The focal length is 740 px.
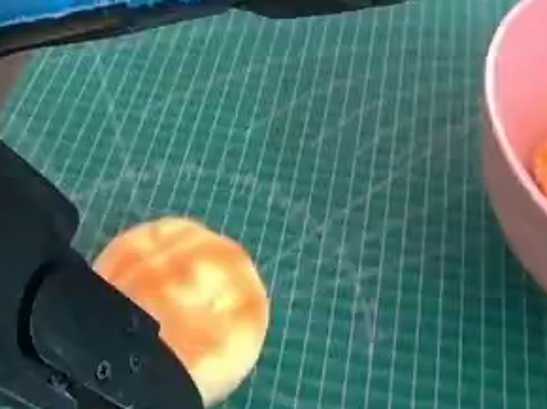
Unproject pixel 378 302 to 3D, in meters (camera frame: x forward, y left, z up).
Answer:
(0.347, -0.048, -0.044)

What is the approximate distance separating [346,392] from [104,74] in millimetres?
217

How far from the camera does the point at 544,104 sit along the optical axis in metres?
0.357

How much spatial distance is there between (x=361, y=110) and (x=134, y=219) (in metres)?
0.138

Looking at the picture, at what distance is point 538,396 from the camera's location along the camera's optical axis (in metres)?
0.327

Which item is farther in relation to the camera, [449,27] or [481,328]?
[449,27]

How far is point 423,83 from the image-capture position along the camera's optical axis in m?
0.421

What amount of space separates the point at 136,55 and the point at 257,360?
0.635ft

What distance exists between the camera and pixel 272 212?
369mm

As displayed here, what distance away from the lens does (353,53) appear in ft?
1.413

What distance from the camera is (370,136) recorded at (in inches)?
15.70

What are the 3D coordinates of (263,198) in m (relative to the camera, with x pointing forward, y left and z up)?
(0.373, 0.005, 0.004)

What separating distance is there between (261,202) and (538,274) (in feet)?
0.444

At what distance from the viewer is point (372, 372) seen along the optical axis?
32.9cm

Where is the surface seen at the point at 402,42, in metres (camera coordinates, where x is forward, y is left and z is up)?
(0.439, -0.078, 0.098)

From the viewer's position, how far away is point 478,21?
45.1 cm

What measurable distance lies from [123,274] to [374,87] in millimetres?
189

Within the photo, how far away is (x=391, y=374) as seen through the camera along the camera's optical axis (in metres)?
0.328

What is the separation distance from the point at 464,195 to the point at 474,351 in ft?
0.273
